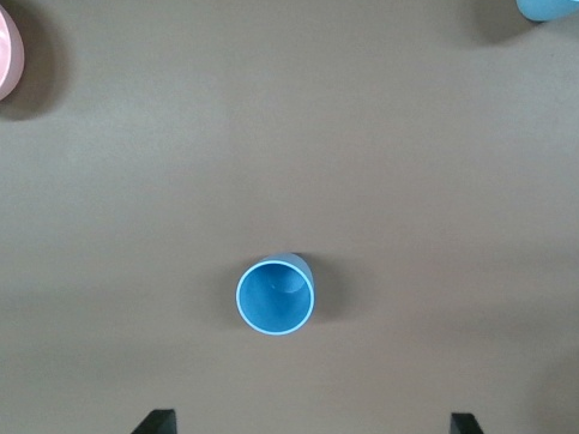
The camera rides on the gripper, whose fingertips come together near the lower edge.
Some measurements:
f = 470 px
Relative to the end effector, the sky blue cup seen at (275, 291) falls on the left.
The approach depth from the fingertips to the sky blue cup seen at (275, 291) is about 400 millimeters.
